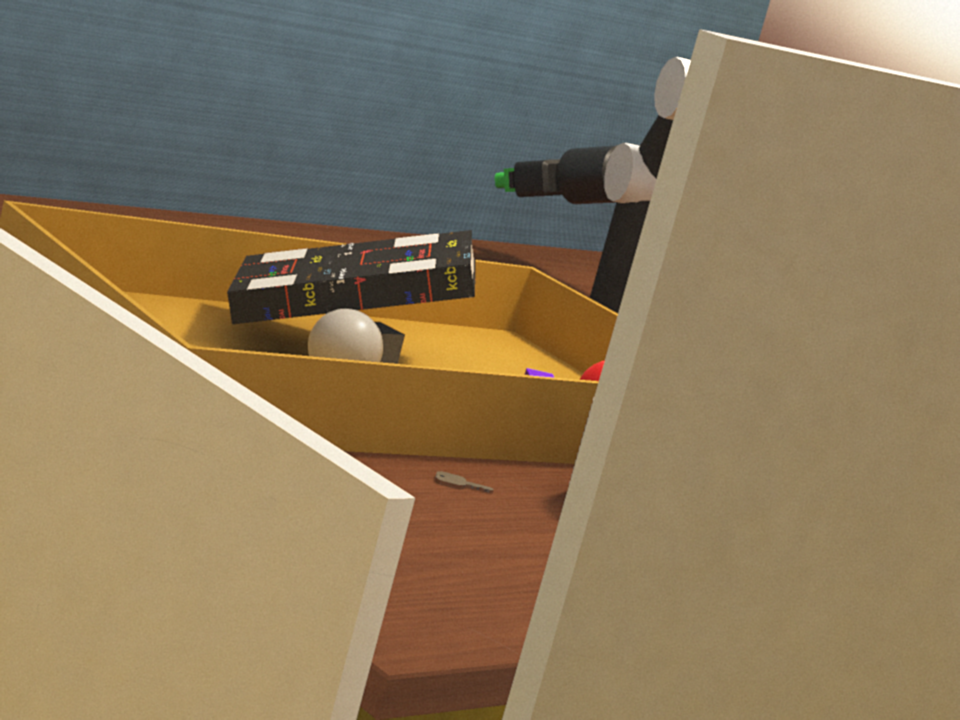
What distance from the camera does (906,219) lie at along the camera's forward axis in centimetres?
115.4

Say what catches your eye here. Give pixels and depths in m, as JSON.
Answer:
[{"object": "book", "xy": [353, 277], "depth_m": 1.785}, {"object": "key", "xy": [458, 482], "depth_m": 1.596}]

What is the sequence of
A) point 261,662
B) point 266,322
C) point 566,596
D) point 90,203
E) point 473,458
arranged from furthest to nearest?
point 90,203 → point 266,322 → point 473,458 → point 261,662 → point 566,596

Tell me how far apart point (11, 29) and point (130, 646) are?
99.5 cm

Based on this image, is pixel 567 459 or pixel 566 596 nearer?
pixel 566 596

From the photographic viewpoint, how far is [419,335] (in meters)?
2.040

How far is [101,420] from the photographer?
1360mm

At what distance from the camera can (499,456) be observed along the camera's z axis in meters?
1.698

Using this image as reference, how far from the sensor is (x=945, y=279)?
1.200m

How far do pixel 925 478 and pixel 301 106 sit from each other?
1.291 metres

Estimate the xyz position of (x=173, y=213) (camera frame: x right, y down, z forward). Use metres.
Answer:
(-0.353, -0.169, 2.313)

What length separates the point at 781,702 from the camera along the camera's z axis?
4.090ft

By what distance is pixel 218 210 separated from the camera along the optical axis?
237.0 cm

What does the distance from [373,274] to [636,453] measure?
0.744 metres

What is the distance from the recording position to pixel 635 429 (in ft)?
3.500

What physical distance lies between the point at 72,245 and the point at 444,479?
1.577 ft

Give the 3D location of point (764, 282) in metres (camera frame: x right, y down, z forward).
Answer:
(0.155, -0.042, 1.092)

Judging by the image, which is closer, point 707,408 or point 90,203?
point 707,408
